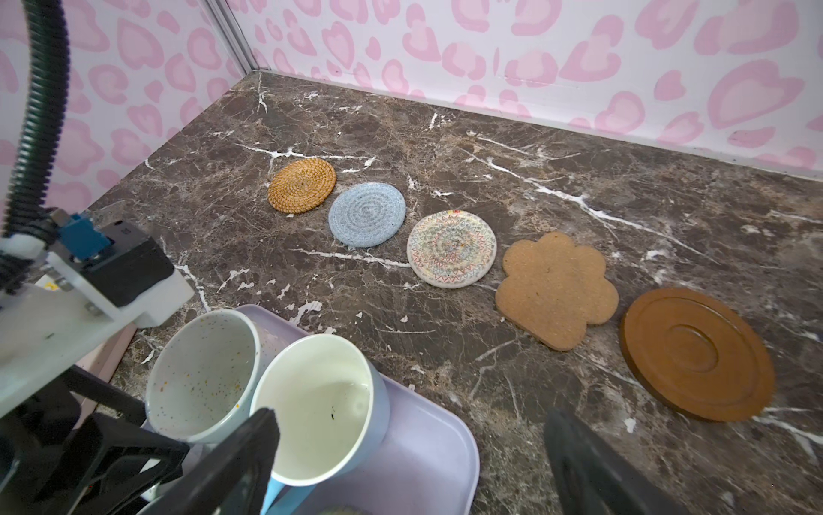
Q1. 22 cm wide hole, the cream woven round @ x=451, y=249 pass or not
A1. yep

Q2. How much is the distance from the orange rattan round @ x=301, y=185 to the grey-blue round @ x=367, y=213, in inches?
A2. ~5.1 in

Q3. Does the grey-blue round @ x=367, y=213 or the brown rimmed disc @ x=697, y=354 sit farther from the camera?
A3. the grey-blue round

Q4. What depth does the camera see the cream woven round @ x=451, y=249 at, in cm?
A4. ~34.7 cm

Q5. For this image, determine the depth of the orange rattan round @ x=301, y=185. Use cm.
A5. ~44.3 cm

